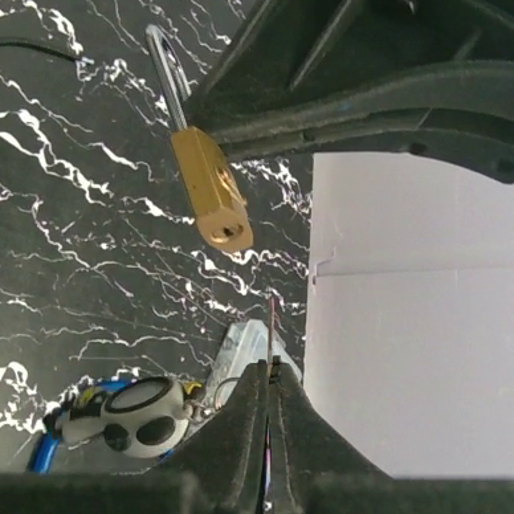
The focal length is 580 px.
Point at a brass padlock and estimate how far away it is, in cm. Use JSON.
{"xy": [217, 202], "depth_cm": 14.6}
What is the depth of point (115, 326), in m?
0.567
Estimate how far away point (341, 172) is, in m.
0.954
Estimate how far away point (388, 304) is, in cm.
87.0
